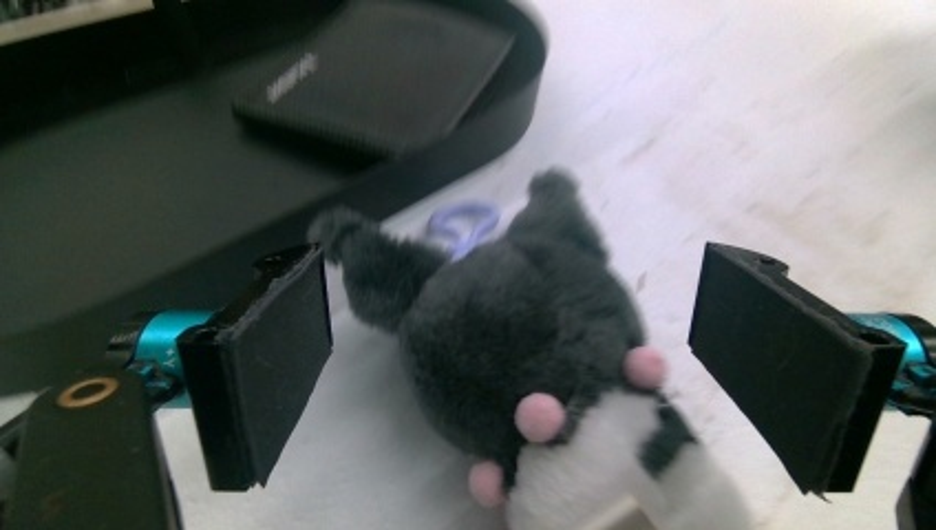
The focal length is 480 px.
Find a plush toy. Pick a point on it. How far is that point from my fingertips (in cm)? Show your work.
Where the fingertips would meet: pixel (509, 296), depth ≈ 11.4 cm
Plush toy: pixel (535, 369), depth ≈ 10.7 cm
Forward = object depth - fingertip depth = 10.7 - 11.4 = -0.7 cm
Right of the fingertips ≈ 0.5 cm
Down from the fingertips ≈ 1.6 cm
Straight-line distance = √(forward² + right² + down²) = √((-0.7)² + 0.5² + 1.6²) = 1.8 cm
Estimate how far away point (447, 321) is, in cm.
11.6
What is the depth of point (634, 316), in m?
0.123
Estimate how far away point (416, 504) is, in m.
0.134
